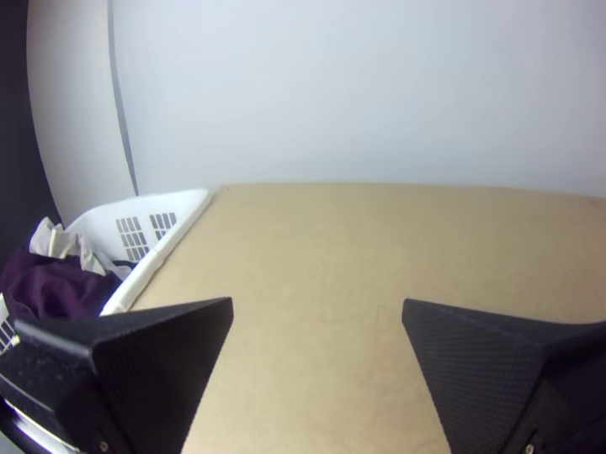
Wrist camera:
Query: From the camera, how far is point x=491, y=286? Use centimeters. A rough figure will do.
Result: About 28 cm
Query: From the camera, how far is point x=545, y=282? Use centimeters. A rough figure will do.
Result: About 27 cm
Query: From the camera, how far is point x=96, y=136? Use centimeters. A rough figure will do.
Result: About 75 cm
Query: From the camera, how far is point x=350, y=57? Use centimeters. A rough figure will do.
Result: About 54 cm
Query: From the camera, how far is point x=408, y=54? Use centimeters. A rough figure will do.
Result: About 51 cm
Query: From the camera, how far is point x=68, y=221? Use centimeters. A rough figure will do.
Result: About 98 cm
